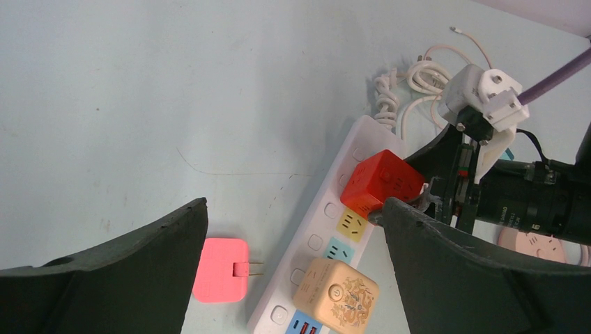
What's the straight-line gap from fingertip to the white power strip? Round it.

20 centimeters

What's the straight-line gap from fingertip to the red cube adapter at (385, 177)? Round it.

19 centimeters

